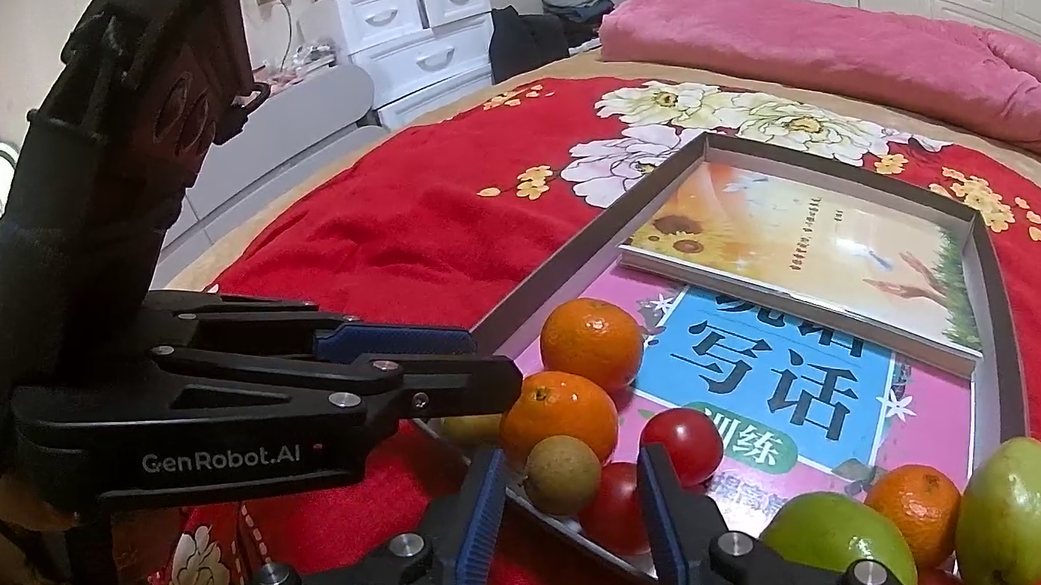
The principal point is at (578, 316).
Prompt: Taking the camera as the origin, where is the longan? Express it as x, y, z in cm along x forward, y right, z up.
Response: 12.3, -0.4, -3.7

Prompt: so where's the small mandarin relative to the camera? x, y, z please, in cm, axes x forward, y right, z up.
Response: 10.3, 10.1, -5.3

